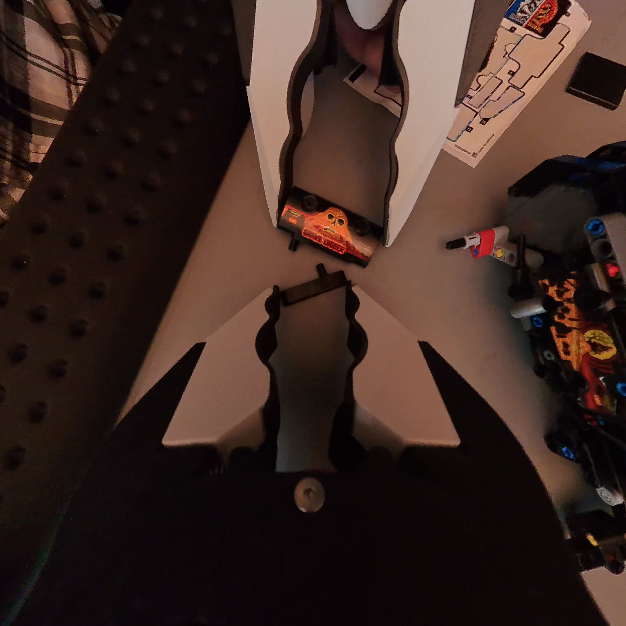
Tell which is farther away: the white printed sticker sheet @ (514, 78) or the studded mat @ (101, 237).
a: the studded mat
b: the white printed sticker sheet
b: the white printed sticker sheet

How far off is the skull panel @ (330, 227) from whoever took this picture?
a: 0.15 m
b: 0.05 m
c: 0.08 m
d: 0.03 m
a: 0.15 m

What is the depth value of the black beam @ (313, 288)?
a: 0.22 m
b: 0.15 m
c: 0.10 m
b: 0.15 m

Determine the additional camera distance of the spot at (562, 24) over the vehicle @ (575, 338).
a: 0.08 m
b: 0.01 m
c: 0.04 m
d: 0.02 m
a: 0.08 m

What distance separates the skull panel @ (330, 227) from the white printed sticker sheet @ (514, 78)?
a: 0.17 m
b: 0.09 m
a: 0.17 m

Need to know the nearer one: the small black square tile @ (598, 81) or the spot at (582, 171).
a: the small black square tile @ (598, 81)
b: the spot at (582, 171)
b: the spot at (582, 171)

How far does the camera sit from the spot at (14, 127)?
a: 0.17 m
b: 0.09 m
a: 0.17 m

